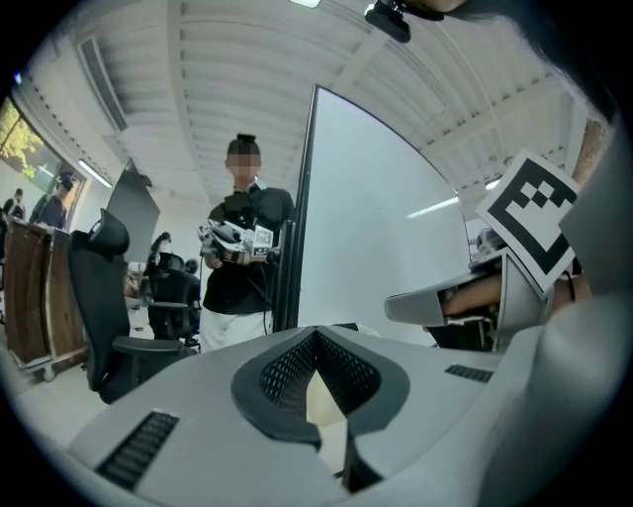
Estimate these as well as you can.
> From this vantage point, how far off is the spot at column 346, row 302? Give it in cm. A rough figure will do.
29
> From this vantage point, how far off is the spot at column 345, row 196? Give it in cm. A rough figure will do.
33
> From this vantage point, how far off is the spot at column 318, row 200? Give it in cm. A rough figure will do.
30
